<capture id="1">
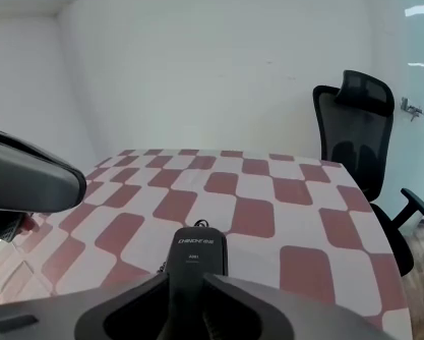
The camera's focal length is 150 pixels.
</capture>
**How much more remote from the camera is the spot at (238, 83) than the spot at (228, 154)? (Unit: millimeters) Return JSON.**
{"value_mm": 392}

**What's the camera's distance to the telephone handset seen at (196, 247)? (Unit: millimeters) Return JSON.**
{"value_mm": 122}

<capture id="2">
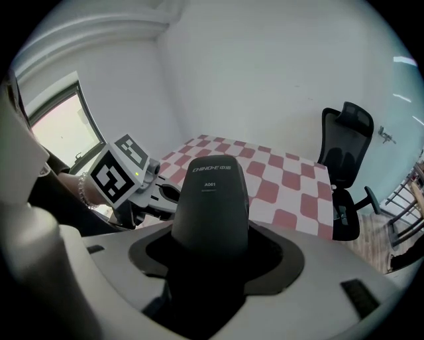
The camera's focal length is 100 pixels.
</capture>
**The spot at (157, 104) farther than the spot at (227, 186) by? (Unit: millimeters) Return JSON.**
{"value_mm": 1032}

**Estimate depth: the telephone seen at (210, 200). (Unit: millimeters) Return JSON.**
{"value_mm": 78}

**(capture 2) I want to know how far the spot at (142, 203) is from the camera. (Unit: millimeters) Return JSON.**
{"value_mm": 116}

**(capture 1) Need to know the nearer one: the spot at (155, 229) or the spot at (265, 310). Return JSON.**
{"value": "spot at (265, 310)"}

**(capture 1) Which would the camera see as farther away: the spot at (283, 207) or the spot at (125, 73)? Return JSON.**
{"value": "spot at (125, 73)"}

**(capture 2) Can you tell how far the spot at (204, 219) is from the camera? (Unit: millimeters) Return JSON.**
{"value_mm": 69}

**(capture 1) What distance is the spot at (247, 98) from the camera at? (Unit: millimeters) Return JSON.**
{"value_mm": 882}

